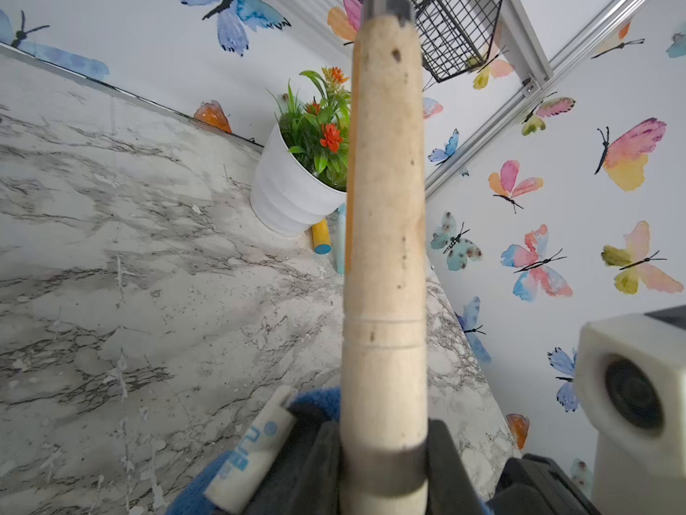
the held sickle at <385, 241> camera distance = 0.07 metres.
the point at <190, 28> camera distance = 0.41 metres.
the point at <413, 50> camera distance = 0.07 metres.
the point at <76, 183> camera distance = 0.32 metres.
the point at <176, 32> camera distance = 0.41 metres.
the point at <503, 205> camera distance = 0.67 metres.
